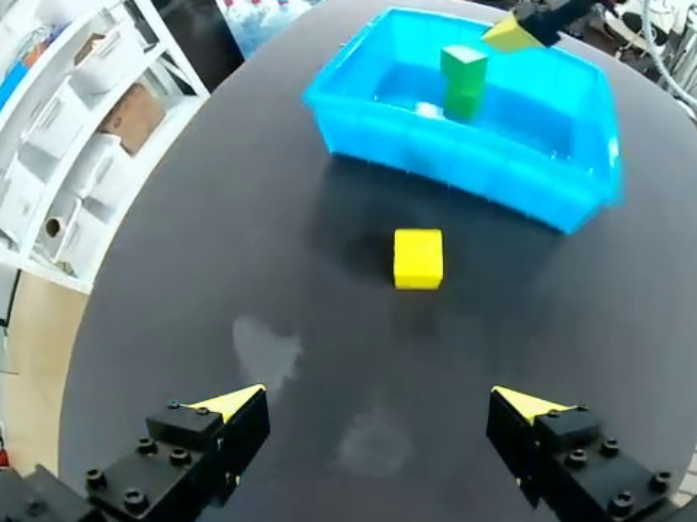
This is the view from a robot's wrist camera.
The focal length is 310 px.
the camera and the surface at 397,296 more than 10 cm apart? yes
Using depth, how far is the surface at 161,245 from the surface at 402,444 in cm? ~27.7 cm
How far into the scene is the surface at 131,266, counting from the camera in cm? ~26.6 cm
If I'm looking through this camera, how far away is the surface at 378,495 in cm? ~16.5 cm
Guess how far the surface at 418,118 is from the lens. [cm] ~17.2 cm
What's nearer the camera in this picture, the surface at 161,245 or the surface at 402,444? the surface at 402,444
